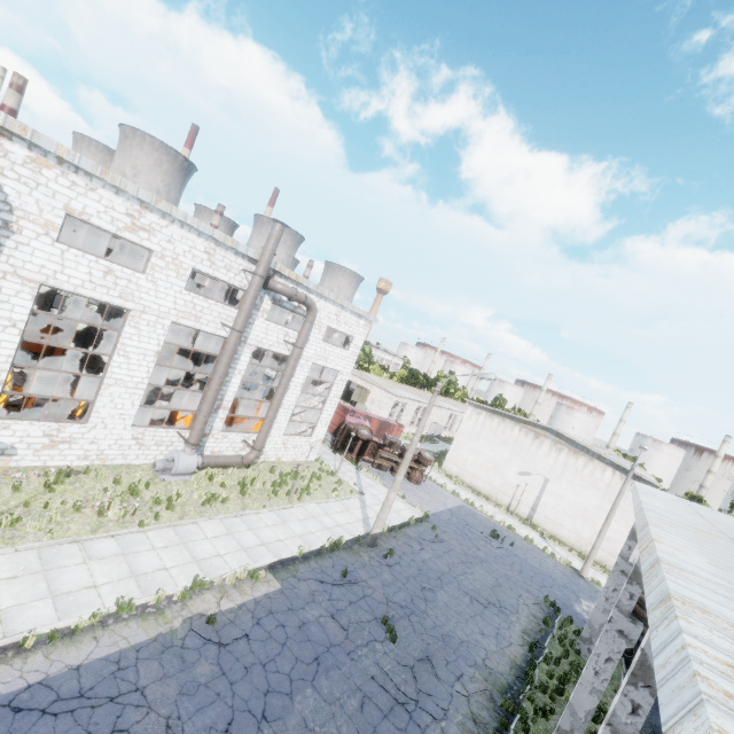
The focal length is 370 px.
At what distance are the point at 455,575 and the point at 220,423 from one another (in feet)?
48.6

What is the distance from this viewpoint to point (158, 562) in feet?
39.8

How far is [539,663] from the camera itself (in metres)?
14.9

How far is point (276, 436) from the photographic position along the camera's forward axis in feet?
76.3

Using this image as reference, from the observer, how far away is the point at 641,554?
524cm

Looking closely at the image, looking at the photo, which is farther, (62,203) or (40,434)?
(40,434)

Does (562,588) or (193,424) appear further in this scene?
(562,588)

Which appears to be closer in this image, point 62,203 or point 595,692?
point 595,692

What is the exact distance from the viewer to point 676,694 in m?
2.07

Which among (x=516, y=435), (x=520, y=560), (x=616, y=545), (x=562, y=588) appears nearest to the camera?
(x=562, y=588)

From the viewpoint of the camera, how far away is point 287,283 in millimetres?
19859

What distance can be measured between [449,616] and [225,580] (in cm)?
949

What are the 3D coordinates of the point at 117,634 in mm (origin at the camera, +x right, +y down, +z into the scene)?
(-6377, 6847, 9383)

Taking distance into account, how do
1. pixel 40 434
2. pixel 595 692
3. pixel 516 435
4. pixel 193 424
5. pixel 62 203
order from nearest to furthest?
pixel 595 692 < pixel 62 203 < pixel 40 434 < pixel 193 424 < pixel 516 435

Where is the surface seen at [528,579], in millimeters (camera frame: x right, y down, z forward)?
(9755, 12880, 22219)

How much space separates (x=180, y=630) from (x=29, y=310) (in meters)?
11.5

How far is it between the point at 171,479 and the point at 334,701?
11.4m

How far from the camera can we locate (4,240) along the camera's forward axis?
37.8ft

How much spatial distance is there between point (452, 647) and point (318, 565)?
19.5 feet

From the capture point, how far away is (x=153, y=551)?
1251 cm

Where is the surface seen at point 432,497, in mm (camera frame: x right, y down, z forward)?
(5360, 10580, 29828)

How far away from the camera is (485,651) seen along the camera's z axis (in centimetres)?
1441

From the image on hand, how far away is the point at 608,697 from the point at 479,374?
13.9 m
